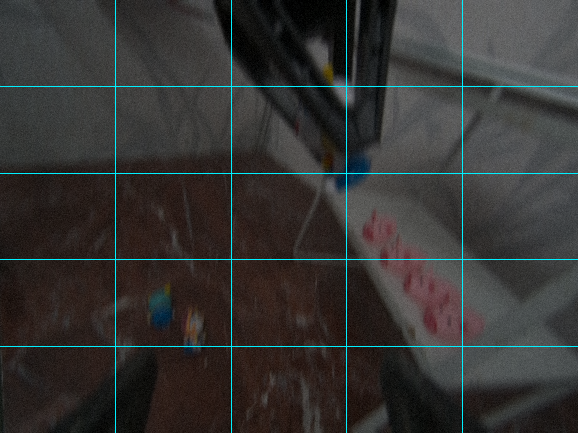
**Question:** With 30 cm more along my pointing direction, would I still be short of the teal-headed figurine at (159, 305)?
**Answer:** nope

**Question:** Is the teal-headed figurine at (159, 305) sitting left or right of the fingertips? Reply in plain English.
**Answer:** Left, judging by the image.

